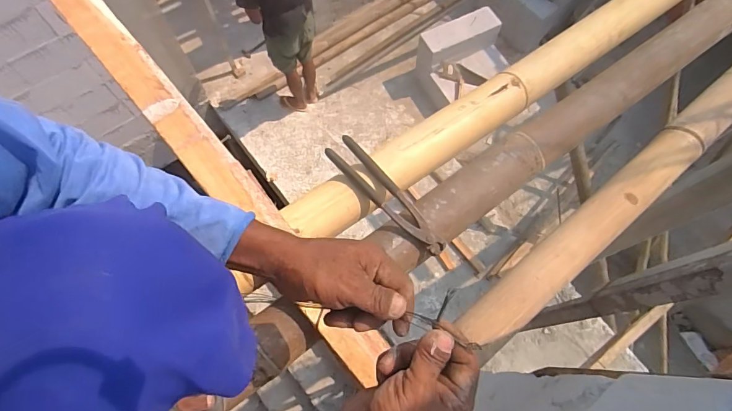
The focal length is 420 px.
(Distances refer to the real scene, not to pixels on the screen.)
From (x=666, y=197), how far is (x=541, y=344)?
1187 millimetres

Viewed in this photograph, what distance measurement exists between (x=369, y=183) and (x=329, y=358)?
2284 millimetres

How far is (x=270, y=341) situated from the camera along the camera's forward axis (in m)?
0.55

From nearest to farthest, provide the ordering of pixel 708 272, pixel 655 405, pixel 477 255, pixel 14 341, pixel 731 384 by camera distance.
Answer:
pixel 14 341 < pixel 731 384 < pixel 655 405 < pixel 708 272 < pixel 477 255

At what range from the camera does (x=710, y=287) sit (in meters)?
0.58

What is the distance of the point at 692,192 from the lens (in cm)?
152.7

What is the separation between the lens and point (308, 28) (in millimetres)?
2544

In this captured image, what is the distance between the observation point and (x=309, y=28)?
2.55 m

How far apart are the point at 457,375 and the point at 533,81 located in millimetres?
608

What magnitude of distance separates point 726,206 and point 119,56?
6.033 ft

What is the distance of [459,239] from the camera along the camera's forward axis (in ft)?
8.56

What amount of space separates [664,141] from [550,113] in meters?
0.20

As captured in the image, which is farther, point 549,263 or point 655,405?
point 549,263

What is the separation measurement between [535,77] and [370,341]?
1.801 feet

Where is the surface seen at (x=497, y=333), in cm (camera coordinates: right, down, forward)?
(18.7, 18.2, 59.6)

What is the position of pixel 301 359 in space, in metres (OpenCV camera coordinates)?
(-0.412, 0.993, 2.693)

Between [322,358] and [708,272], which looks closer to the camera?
[708,272]

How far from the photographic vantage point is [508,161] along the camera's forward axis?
68.2 cm

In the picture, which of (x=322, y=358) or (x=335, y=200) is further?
(x=322, y=358)

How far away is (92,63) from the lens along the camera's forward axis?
2235 millimetres

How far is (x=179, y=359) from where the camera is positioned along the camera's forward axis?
7.42 inches

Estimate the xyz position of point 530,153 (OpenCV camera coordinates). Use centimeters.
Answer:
(26.9, -8.5, 68.5)

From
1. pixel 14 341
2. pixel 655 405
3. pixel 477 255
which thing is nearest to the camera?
pixel 14 341
